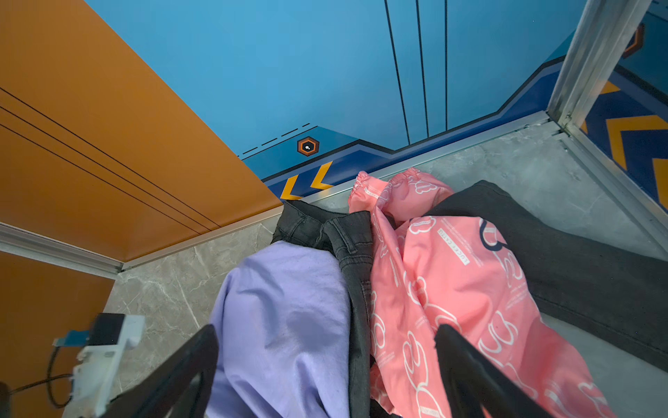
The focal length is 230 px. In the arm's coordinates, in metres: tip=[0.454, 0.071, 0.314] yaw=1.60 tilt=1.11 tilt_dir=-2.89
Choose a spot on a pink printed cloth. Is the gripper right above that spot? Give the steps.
Pink printed cloth: at (446, 272)
Going straight down, the gripper lands at: (398, 358)
Gap right in the picture ≈ 0.061 m
Gap up in the picture ≈ 0.061 m
Picture right, in the arm's axes = (cos(yaw), sin(yaw)) = (cos(1.60), sin(1.60)) = (-0.029, 1.000)
Picture up, in the arm's axes = (-sin(yaw), cos(yaw)) = (-1.000, -0.029)
Move = gap right · picture right + gap up · picture up = 0.061 · (-0.029, 1.000) + 0.061 · (-1.000, -0.029) = (-0.063, 0.059) m
Goal = tip + move = (0.454, 0.071) + (-0.063, 0.059) = (0.391, 0.130) m
Length of the move = √((-0.063)² + 0.059²) = 0.086 m
Lined up (within 0.02 m)? 0.086 ≥ 0.02, so no
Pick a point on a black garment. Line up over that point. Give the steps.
Black garment: at (599, 286)
Going straight down, the gripper lands at: (398, 358)
Gap right in the picture ≈ 0.215 m
Gap up in the picture ≈ 0.061 m
Picture right, in the arm's axes = (cos(yaw), sin(yaw)) = (cos(1.60), sin(1.60)) = (-0.029, 1.000)
Picture up, in the arm's axes = (-sin(yaw), cos(yaw)) = (-1.000, -0.029)
Move = gap right · picture right + gap up · picture up = 0.215 · (-0.029, 1.000) + 0.061 · (-1.000, -0.029) = (-0.067, 0.213) m
Goal = tip + move = (0.454, 0.071) + (-0.067, 0.213) = (0.387, 0.284) m
Length of the move = √((-0.067)² + 0.213²) = 0.223 m
Lined up before the move (within 0.02 m)? 0.223 ≥ 0.02, so no
